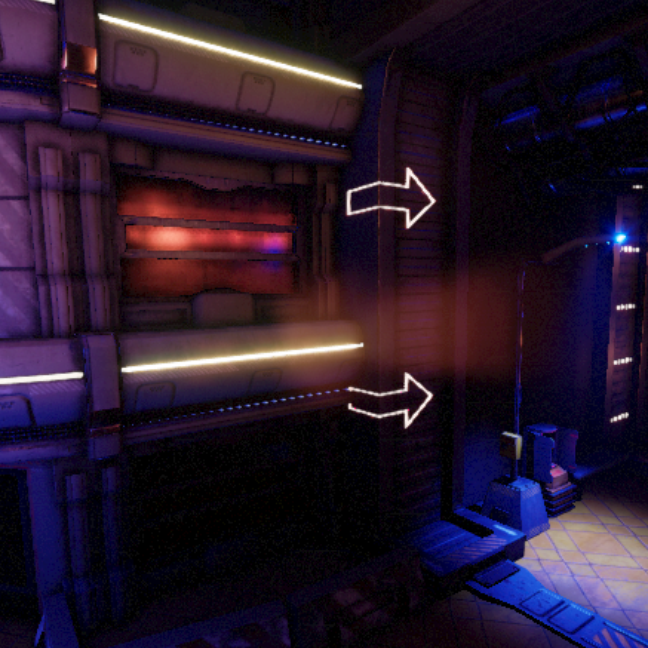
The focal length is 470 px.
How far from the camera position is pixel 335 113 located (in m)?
8.69

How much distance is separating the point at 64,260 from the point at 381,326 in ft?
17.8

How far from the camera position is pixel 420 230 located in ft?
31.9

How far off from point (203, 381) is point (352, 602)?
4050 mm

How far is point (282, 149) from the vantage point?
27.4 feet

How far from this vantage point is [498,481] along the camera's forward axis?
419 inches

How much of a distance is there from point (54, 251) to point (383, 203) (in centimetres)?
551

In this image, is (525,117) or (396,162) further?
(525,117)

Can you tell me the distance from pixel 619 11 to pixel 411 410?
7.21 meters

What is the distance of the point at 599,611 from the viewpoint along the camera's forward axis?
7.90 m

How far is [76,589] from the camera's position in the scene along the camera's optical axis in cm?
680

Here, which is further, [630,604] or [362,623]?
[630,604]

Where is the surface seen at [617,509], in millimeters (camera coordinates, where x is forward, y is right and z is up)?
(11654, 6841, -4402)

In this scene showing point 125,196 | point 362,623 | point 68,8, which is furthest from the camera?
point 125,196

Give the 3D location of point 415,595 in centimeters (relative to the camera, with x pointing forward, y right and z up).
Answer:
(771, 147, -446)

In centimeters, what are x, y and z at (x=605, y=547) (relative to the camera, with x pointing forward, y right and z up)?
(990, 561, -454)

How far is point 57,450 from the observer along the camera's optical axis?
6.27 m

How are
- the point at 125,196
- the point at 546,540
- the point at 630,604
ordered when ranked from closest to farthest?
the point at 125,196, the point at 630,604, the point at 546,540

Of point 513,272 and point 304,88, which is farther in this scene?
point 513,272

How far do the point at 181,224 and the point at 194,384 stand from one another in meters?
2.86

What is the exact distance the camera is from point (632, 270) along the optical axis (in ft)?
50.3

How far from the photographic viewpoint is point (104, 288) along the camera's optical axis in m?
6.88

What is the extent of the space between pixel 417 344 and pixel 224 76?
19.5 feet
